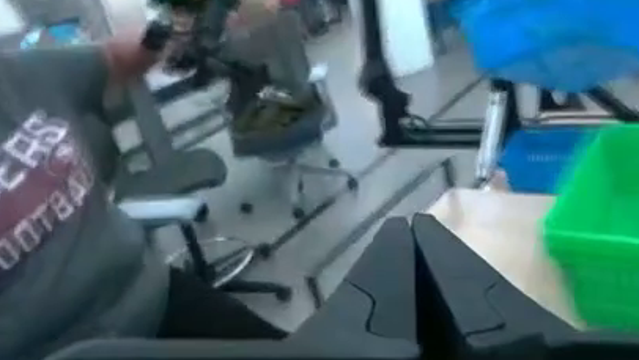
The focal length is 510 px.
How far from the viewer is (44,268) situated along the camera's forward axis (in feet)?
2.325

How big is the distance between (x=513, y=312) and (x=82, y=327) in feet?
2.647

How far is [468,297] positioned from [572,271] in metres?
0.230

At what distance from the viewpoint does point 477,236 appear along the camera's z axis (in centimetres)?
41.3

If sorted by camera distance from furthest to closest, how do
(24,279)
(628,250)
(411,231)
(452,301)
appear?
(24,279) > (628,250) > (411,231) > (452,301)

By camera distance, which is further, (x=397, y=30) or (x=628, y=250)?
(x=397, y=30)

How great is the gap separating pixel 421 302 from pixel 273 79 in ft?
8.605

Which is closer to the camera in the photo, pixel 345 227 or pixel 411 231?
pixel 411 231

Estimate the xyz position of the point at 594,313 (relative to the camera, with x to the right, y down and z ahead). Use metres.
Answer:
(0.151, 0.074, 0.278)

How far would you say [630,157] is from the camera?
0.357m

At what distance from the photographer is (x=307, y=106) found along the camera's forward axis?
8.193ft

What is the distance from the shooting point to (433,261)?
83 mm

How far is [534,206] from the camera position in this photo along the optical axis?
429 millimetres

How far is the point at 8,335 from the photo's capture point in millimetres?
697

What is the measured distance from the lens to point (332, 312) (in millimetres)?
68

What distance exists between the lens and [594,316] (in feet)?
0.920

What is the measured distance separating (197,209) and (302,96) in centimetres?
147.6

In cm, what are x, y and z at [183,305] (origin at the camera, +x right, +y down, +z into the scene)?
(-22.4, 20.8, 88.4)

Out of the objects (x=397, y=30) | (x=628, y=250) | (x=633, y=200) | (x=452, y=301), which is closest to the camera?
(x=452, y=301)

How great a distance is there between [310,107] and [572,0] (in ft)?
6.816

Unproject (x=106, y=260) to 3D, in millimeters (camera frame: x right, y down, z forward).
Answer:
(-308, 115, 775)

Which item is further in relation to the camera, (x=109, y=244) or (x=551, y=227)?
(x=109, y=244)
